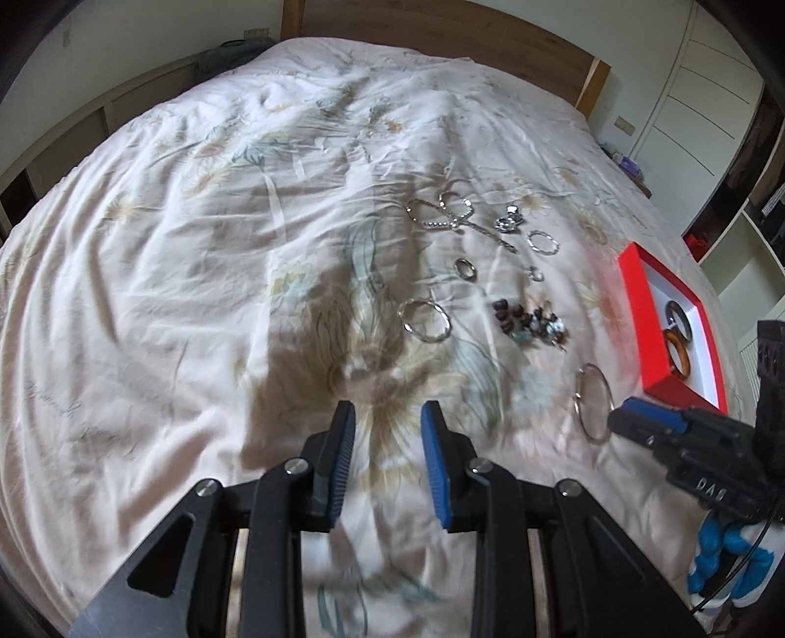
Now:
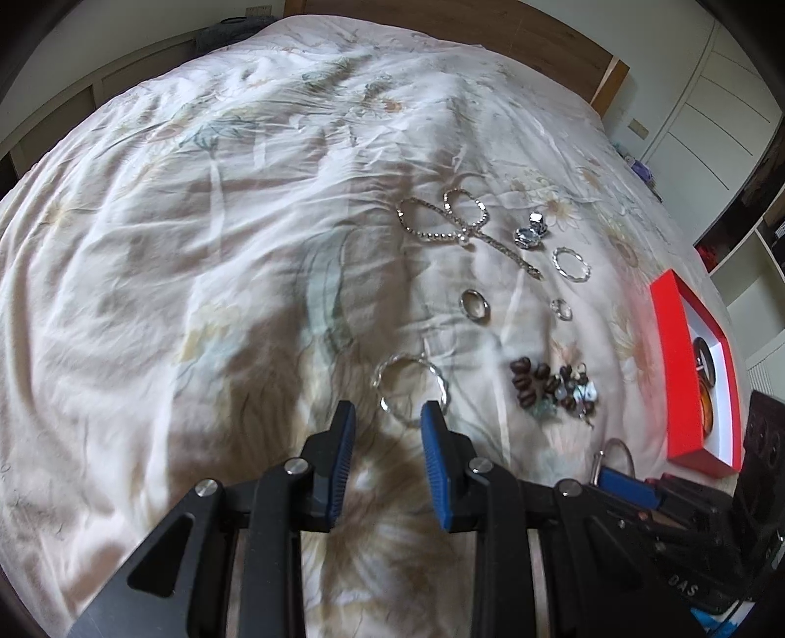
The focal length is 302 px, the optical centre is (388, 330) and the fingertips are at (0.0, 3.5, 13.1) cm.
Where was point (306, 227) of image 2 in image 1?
[348, 218]
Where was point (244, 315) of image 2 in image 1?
[315, 267]
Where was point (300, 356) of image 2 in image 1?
[351, 294]
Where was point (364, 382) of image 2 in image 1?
[393, 312]
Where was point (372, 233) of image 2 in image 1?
[391, 221]
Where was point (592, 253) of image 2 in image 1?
[560, 233]
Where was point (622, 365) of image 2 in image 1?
[589, 313]
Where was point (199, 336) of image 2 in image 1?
[284, 281]
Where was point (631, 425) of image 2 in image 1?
[602, 358]
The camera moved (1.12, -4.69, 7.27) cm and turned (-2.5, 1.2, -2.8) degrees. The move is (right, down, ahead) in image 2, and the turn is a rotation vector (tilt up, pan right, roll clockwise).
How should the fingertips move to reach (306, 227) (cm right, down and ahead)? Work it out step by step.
Same point in image 1: (348, 218)
Lens distortion: small
Corrected for the turn = (348, 218) rotated by (2.5, -1.2, 2.8) degrees = (347, 200)
Disparity in x = 347 - 306 = 41 px
Pixels from centre = 347 - 388 = -41 px
Depth = (focal length × move right - pixels from centre × move ahead) / disparity = (302 × 1.12 - (-41) × 7.27) / 41 = (338.24 - (-298.07)) / 41 = 636.31 / 41 = 15.5 cm
Right of the camera ≈ -4.5 cm
Down from the camera ≈ -5.6 cm
From the fingertips = (right, down, depth) - fingertips = (-4.5, -5.6, 15.5) - (0.0, 3.5, 13.1) = (-4.5, -9.1, 2.4) cm
Between the fingers? no
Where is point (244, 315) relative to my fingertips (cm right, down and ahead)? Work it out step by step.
Same point in image 1: (315, 267)
Lens distortion: too large to triangulate
Depth ≈ 12.2 cm
Right of the camera ≈ -6.3 cm
Down from the camera ≈ -0.7 cm
From the fingertips = (right, down, depth) - fingertips = (-6.3, -0.7, 12.2) - (0.0, 3.5, 13.1) = (-6.3, -4.2, -0.9) cm
Between the fingers? no
